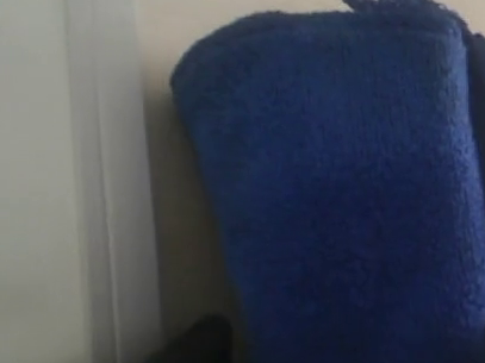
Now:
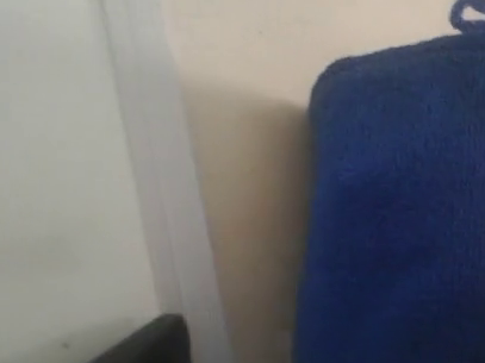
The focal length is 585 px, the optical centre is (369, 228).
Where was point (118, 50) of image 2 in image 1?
[73, 43]
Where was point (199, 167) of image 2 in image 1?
[153, 178]
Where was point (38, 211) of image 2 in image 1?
out of view
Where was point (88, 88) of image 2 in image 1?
[33, 78]
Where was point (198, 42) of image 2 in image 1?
[165, 47]
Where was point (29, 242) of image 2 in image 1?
out of view
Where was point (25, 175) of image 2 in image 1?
out of view
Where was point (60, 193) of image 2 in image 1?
out of view
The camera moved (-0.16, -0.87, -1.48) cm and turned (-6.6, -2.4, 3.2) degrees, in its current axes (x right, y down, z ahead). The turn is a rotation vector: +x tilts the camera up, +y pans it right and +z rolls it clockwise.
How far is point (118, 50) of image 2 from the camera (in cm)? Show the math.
In image 1: (73, 43)
Lens distortion: small
Corrected for the turn = (73, 43) rotated by (6.6, 2.4, -3.2) degrees = (80, -13)
Disparity in y = -13 − 50 = -63 px
Pixels from centre = -13 − 228 = -241 px
Depth = (focal length × move down − pixels from centre × move ahead) / disparity = (585 × (-0.87) − (-241) × (-1.48)) / (-63) = (-508.95 − 356.68) / (-63) = -865.63 / (-63) = 13.7 cm
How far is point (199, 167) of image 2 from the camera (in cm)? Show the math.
In image 1: (153, 178)
Lens distortion: small
Corrected for the turn = (153, 178) rotated by (6.6, 2.4, -3.2) degrees = (173, 122)
Disparity in y = 122 − 167 = -45 px
Pixels from centre = 122 − 228 = -106 px
Depth = (focal length × move down − pixels from centre × move ahead) / disparity = (585 × (-0.87) − (-106) × (-1.48)) / (-45) = (-508.95 − 156.88) / (-45) = -665.83 / (-45) = 14.8 cm
